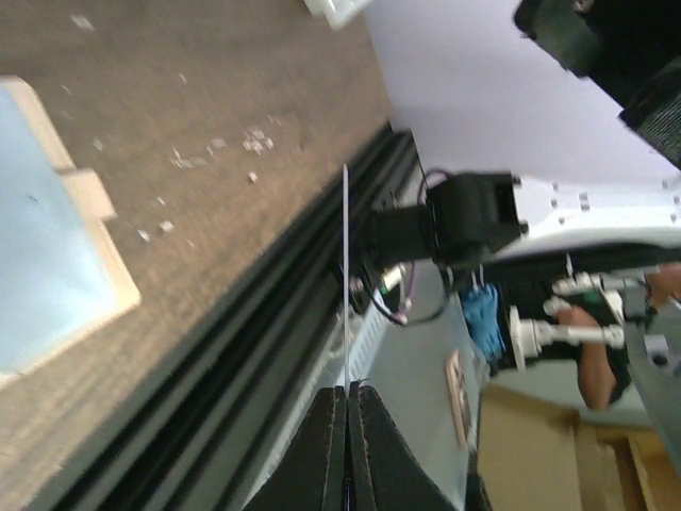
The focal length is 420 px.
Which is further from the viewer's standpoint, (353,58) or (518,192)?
(353,58)

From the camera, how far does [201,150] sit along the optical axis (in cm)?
25.9

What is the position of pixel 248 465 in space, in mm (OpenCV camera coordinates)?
(-58, 125, 250)

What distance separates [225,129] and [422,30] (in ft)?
1.532

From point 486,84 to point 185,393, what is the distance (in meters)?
0.613

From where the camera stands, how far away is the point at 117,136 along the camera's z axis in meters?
0.207

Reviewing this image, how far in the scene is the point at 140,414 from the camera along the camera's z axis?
196mm

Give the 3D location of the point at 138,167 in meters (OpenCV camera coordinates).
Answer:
(-0.107, -0.048, 0.216)

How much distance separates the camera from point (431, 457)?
0.548 m

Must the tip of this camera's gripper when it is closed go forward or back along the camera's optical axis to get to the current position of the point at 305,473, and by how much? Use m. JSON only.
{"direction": "back", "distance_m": 0.038}

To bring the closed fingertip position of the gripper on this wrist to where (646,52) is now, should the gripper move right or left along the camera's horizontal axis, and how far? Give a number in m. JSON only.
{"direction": "right", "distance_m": 0.100}

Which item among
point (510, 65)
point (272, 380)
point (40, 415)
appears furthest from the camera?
point (510, 65)

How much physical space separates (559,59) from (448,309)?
0.650m

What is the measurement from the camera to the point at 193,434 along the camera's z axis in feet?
0.724

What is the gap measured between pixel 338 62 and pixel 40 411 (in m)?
0.442

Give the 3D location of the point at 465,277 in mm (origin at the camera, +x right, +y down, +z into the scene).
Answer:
(232, 35, 800)

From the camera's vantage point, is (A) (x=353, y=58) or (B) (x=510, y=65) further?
(B) (x=510, y=65)

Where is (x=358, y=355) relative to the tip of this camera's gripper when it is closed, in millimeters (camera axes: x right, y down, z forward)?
(12, 57, 304)

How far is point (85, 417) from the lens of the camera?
0.570ft

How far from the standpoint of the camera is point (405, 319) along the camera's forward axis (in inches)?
20.89

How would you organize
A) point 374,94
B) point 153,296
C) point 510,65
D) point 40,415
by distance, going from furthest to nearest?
1. point 510,65
2. point 374,94
3. point 153,296
4. point 40,415

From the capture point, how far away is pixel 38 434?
15.8 cm

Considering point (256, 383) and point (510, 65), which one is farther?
point (510, 65)

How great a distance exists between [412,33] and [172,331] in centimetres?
58.9

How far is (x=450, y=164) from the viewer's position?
0.715m

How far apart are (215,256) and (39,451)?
130mm

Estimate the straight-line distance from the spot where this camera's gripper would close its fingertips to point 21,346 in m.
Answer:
0.130
